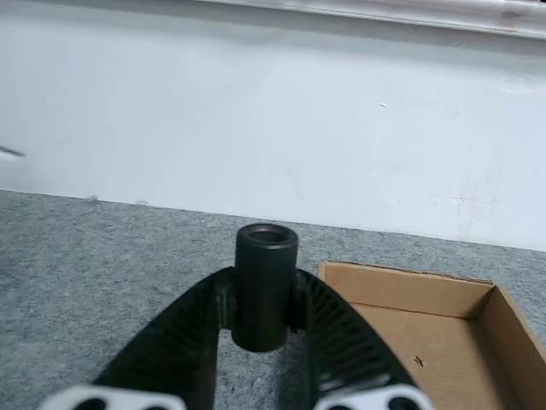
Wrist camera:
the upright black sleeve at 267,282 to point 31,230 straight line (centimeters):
38.6
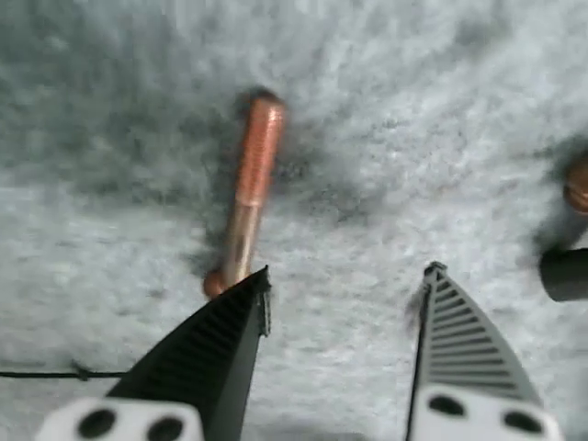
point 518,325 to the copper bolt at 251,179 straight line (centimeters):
13.4
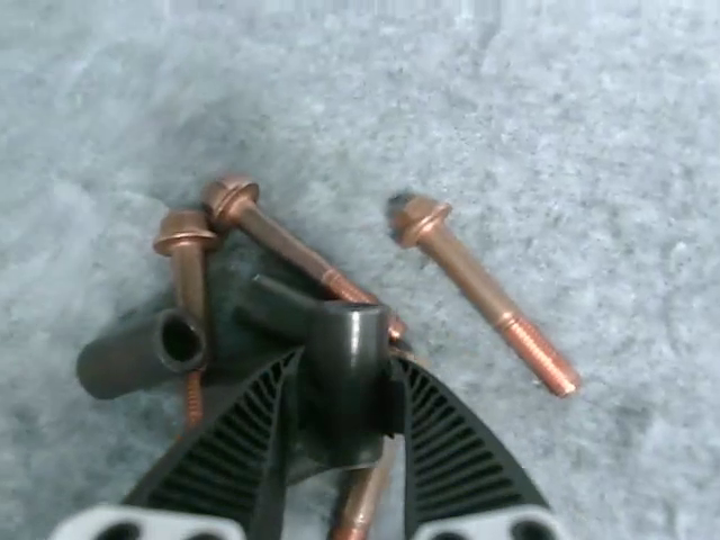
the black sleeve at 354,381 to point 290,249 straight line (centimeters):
5.4
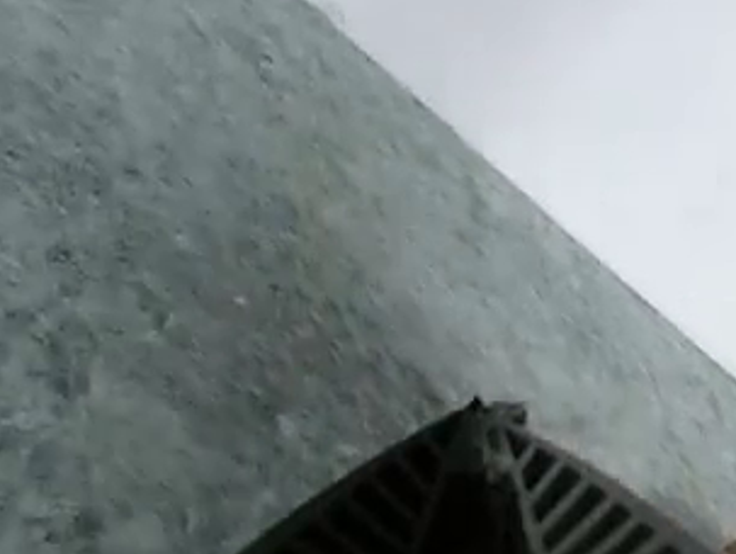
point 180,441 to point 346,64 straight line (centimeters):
21.2
